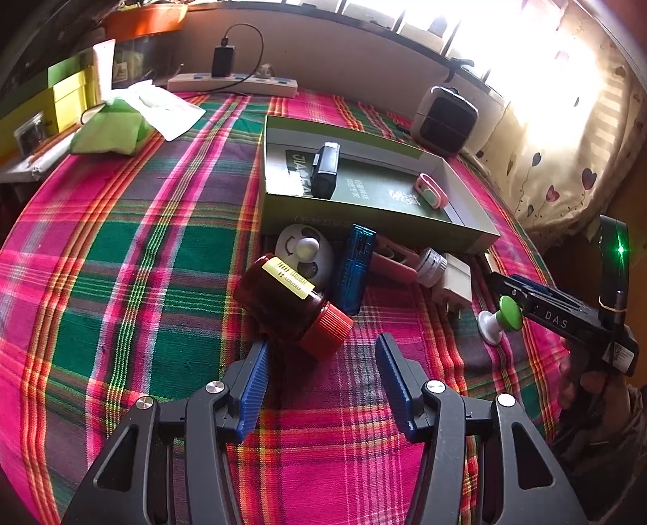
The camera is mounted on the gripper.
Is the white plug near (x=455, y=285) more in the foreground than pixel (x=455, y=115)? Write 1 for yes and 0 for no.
1
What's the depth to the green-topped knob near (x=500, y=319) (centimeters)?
roughly 16.2 centimeters
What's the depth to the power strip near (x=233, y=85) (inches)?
roughly 13.1 inches
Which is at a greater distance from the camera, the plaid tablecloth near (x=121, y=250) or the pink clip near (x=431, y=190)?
the pink clip
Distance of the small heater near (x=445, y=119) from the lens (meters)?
roughly 0.364 meters
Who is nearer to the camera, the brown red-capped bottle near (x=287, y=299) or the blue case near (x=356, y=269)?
the brown red-capped bottle
